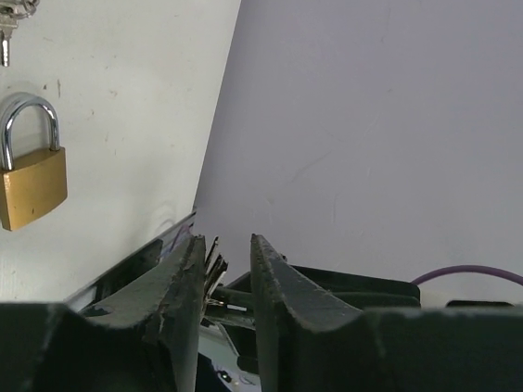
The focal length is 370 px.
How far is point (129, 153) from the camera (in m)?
0.461
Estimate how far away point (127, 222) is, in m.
0.515
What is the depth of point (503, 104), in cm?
68.0
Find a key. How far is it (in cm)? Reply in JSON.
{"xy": [5, 12], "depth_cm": 23.4}
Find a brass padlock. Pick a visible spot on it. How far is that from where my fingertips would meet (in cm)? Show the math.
Where the fingertips would meet: pixel (226, 240), depth ≈ 14.9 cm
Brass padlock: pixel (31, 183), depth ≈ 28.5 cm
Forward = object depth - fingertip depth = 28.5 - 14.9 = 13.6 cm
Right of the fingertips ≈ -15.4 cm
Down from the fingertips ≈ -2.9 cm
Straight-line distance = sqrt(forward^2 + right^2 + down^2) = sqrt(13.6^2 + (-15.4)^2 + (-2.9)^2) = 20.7 cm
